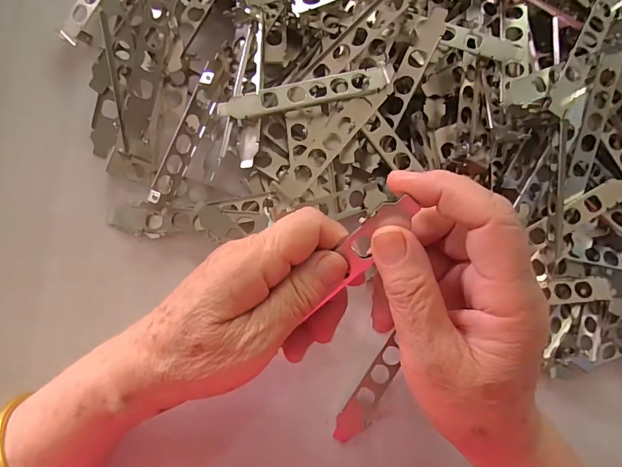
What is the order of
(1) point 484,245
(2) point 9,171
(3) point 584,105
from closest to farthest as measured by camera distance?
(1) point 484,245 < (2) point 9,171 < (3) point 584,105

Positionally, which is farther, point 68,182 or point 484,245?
point 68,182

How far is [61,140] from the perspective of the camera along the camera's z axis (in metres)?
0.273

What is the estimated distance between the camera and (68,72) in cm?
28.7

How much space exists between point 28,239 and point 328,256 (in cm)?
21.3

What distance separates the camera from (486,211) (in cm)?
17.1

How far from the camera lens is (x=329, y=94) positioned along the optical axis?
275mm

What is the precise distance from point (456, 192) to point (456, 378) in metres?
0.084

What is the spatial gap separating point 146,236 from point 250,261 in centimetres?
13.2

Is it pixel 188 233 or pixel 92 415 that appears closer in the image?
pixel 92 415

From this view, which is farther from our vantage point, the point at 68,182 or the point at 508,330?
the point at 68,182

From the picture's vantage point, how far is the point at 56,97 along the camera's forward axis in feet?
0.918

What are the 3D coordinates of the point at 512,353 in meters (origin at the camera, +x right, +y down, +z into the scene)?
(0.088, 0.052, 0.175)

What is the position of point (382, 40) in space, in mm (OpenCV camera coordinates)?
(52, -140, 287)

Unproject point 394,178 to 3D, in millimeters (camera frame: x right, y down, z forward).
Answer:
(39, -26, 187)

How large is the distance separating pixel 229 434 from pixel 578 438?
0.874 ft

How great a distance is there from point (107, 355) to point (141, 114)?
16.6 cm

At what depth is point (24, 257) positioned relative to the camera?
262mm

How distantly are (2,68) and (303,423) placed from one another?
0.332 m

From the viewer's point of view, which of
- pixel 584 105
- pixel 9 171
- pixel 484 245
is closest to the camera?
pixel 484 245

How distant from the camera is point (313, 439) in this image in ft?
0.907

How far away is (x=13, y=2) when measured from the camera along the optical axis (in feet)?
0.936

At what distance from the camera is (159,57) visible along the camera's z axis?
269 mm
